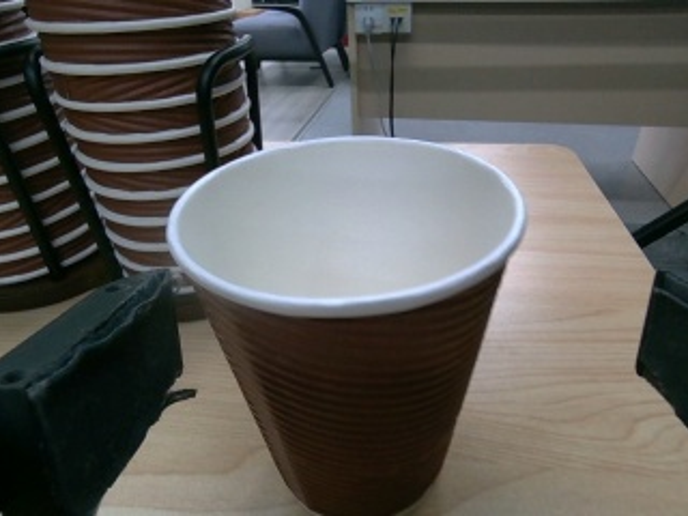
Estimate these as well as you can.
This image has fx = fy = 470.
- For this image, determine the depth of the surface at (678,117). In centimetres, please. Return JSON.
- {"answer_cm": 139.8}
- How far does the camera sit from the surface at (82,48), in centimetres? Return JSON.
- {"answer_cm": 18.9}
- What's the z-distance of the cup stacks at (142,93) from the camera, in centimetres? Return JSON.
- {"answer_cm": 19.7}
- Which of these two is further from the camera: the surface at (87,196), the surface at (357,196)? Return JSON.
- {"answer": "surface at (87,196)"}
